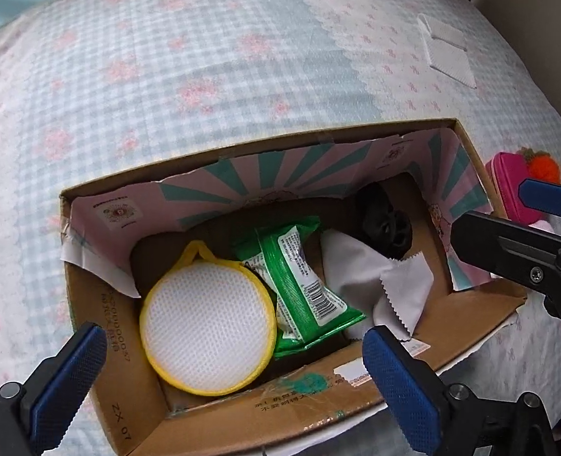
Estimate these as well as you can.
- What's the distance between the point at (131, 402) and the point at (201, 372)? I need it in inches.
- My estimate is 2.4 in.
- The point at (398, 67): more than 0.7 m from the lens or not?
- no
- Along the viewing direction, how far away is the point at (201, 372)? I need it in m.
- Close to 0.205 m.
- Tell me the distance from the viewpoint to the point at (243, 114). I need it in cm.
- I'd say 30.2 cm.
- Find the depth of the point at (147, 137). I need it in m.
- The camera is 0.280 m from the point at (147, 137).
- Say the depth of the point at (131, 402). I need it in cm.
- 15.4 cm from the camera.
